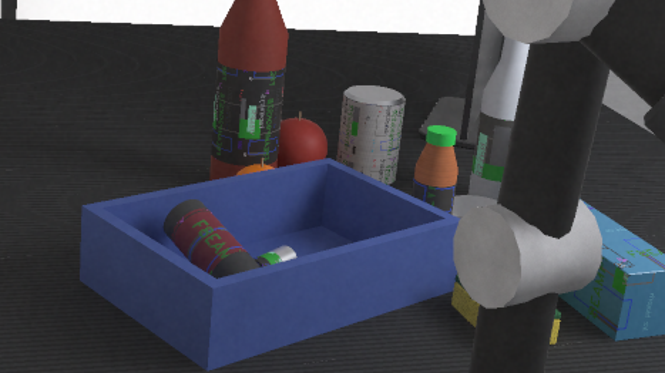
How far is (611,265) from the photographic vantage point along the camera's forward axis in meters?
1.091

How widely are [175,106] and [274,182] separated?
0.477m

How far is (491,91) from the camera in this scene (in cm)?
134.1

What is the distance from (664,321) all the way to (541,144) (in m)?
0.435

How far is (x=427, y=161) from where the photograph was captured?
1.207 m

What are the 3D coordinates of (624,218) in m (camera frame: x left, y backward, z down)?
(-0.352, -1.406, 0.039)

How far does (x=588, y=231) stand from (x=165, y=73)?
3.672 feet

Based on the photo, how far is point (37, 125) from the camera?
1511mm

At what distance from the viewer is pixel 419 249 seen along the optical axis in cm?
110.7

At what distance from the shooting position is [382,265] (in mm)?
1078

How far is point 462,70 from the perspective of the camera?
201.2 centimetres

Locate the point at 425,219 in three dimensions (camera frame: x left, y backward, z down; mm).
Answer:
(-91, -1162, 33)

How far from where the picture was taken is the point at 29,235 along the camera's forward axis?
1191mm

